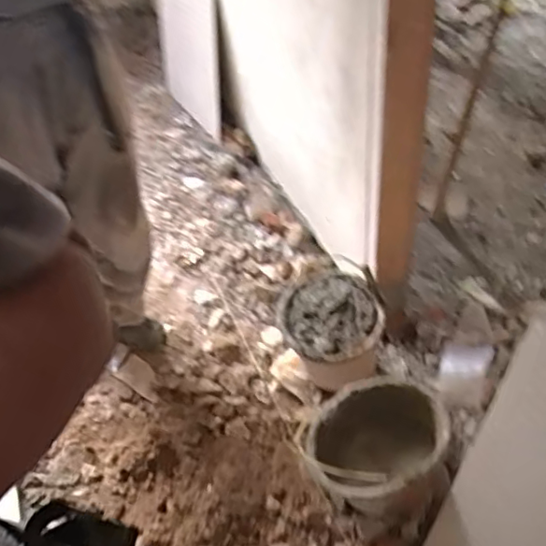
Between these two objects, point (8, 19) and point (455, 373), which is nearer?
point (8, 19)

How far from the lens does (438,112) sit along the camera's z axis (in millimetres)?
2401

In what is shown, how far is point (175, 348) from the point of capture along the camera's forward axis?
1.648 metres

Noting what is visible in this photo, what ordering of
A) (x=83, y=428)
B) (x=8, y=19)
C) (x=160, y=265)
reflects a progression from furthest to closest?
(x=160, y=265) > (x=83, y=428) > (x=8, y=19)

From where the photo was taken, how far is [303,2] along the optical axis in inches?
55.36

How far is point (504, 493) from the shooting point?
0.959 m

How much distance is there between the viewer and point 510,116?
234.1 centimetres

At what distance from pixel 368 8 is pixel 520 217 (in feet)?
3.485

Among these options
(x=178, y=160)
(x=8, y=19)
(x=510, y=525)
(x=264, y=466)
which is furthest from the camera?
(x=178, y=160)

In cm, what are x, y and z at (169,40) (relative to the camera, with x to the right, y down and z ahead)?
(-42.4, -96.8, 264.9)

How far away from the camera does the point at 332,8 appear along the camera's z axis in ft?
4.173

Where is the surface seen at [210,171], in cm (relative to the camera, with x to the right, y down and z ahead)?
(-21.6, -35.6, 218.9)

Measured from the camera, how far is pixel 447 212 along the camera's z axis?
1.971 m

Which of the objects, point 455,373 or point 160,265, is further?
point 160,265

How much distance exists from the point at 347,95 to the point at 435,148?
0.989m

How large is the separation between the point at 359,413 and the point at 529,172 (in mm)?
1196

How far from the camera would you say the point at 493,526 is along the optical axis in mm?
989

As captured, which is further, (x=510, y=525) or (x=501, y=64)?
(x=501, y=64)

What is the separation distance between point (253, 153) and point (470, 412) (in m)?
1.228

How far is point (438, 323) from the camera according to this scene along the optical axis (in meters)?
1.581

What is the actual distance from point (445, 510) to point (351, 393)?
295 mm

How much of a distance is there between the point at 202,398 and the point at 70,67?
781mm

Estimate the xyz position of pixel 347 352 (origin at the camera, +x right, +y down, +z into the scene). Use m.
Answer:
(0.164, 0.175, 1.288)
